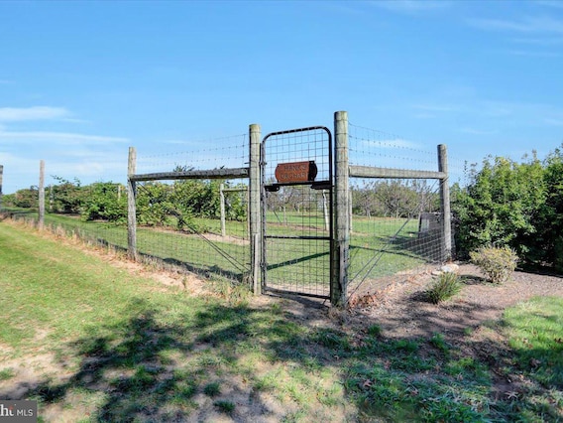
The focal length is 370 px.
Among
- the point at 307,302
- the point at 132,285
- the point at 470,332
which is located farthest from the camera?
the point at 132,285

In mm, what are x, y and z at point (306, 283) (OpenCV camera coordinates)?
(462, 1311, 6772)

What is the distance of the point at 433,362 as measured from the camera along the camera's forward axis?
360 cm

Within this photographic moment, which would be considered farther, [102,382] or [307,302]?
[307,302]

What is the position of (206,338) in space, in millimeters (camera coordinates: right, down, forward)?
(-831, 1406, 4142)

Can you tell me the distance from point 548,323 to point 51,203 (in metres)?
23.2

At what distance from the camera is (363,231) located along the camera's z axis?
49.5ft

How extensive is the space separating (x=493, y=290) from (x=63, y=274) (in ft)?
24.7

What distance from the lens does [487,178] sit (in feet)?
27.7

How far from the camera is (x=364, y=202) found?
46.5ft

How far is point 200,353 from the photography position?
3749 mm

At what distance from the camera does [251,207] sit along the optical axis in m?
5.92

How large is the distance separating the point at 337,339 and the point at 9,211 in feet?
71.4

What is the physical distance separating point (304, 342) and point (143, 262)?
5176 mm

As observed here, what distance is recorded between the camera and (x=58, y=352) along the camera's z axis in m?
3.81

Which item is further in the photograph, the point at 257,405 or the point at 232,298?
the point at 232,298

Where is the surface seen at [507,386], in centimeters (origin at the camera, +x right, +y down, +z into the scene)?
(194, 150, 316)

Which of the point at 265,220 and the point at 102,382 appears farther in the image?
the point at 265,220

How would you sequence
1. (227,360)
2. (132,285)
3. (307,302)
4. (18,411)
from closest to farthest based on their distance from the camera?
(18,411), (227,360), (307,302), (132,285)

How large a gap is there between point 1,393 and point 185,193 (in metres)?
12.3

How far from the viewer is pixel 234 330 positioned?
4.37 m

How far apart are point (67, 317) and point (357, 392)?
378cm

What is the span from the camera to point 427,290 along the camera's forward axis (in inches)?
214
